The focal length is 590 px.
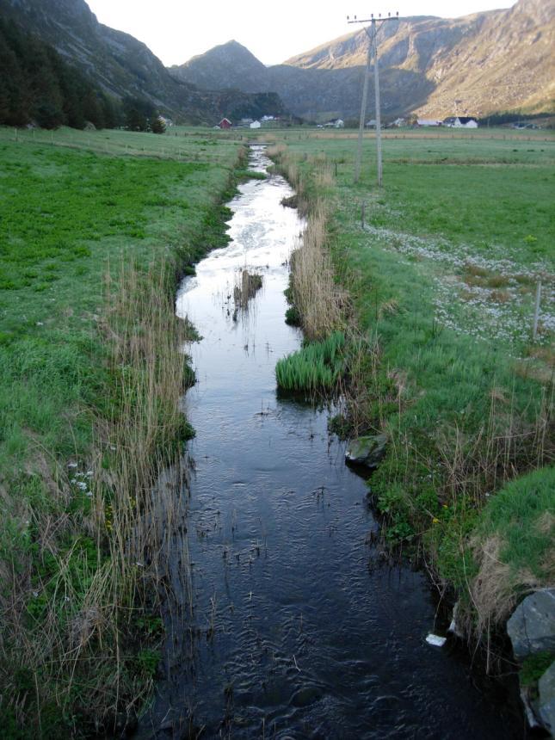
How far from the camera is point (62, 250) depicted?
2219 cm

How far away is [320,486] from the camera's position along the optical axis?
11367mm

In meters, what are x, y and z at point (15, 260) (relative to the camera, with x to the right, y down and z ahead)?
(-9.14, -3.82, 20.44)

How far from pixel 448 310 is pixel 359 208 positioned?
17589 mm

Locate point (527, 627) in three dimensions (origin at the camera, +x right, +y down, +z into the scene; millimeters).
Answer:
(3009, 3097, 7055)

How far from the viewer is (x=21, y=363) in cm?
1273

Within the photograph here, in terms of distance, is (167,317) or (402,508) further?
(167,317)

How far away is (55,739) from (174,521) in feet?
13.4

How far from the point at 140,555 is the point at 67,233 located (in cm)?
1918

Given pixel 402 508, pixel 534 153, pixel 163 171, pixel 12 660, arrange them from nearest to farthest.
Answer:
pixel 12 660, pixel 402 508, pixel 163 171, pixel 534 153

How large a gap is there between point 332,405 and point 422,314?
4.45 m

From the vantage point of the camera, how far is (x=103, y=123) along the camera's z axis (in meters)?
79.5

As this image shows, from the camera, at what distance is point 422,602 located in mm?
8641

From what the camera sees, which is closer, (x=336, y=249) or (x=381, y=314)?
(x=381, y=314)

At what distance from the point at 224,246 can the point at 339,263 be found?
957 centimetres

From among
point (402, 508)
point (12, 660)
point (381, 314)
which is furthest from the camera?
point (381, 314)

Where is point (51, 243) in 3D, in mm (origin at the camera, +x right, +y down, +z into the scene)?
(-8829, -4952, 22906)

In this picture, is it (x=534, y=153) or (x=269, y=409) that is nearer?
(x=269, y=409)

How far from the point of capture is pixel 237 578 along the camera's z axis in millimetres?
8898

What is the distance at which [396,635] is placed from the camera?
315 inches

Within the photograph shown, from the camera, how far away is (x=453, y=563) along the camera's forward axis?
8.70 metres

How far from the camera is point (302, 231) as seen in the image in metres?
31.7

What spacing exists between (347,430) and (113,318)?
7396 millimetres
